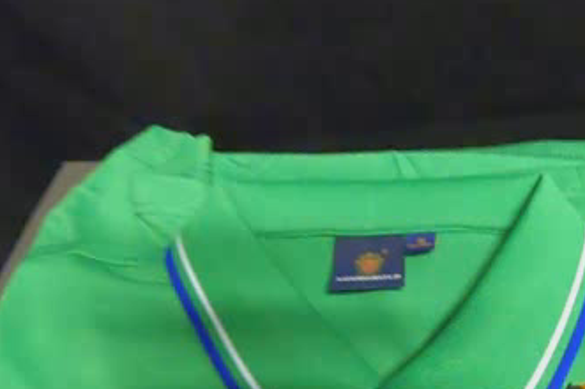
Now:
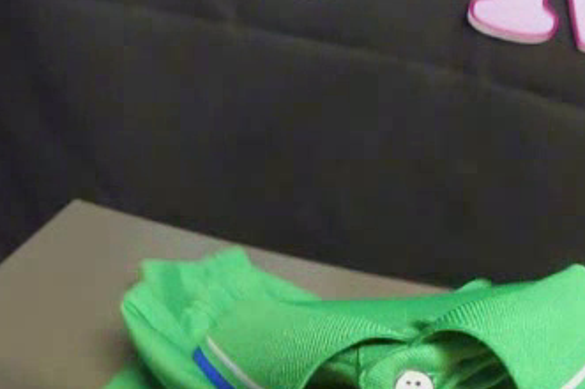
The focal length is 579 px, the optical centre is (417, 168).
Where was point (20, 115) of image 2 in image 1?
[22, 73]
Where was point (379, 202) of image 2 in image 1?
[428, 52]
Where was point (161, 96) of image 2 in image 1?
[157, 3]
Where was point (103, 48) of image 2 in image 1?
out of view
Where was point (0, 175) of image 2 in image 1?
[28, 139]
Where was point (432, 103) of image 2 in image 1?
out of view
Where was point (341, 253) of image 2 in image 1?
[404, 115]
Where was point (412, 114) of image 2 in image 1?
out of view
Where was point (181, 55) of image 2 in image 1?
out of view
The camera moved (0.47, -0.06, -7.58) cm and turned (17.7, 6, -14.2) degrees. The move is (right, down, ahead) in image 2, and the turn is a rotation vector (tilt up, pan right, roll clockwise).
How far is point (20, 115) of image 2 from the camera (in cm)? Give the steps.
In image 1: (22, 73)
Lens distortion: too large to triangulate
Depth by eye ≈ 70.9 cm
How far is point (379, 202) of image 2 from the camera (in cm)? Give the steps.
In image 1: (428, 52)
Lens distortion: too large to triangulate
Depth by eye ≈ 79.3 cm
